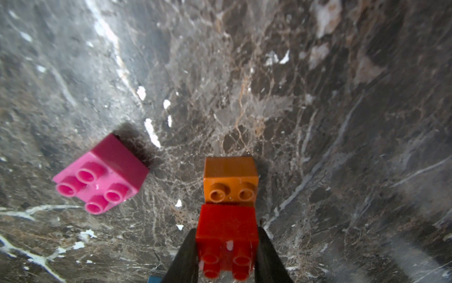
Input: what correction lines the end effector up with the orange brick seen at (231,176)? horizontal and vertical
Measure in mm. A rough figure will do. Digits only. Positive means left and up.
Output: [-3, +33]
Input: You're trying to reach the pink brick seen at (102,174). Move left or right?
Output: left
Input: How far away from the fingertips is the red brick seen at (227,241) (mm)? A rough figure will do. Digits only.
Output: 17
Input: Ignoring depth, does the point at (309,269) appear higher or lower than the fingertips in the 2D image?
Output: lower
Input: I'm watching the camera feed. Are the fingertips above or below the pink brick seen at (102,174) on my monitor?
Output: below
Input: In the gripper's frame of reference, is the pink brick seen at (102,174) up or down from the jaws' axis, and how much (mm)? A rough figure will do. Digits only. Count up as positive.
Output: +37
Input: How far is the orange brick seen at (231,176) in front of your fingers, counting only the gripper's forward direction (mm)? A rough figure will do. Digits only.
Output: 10
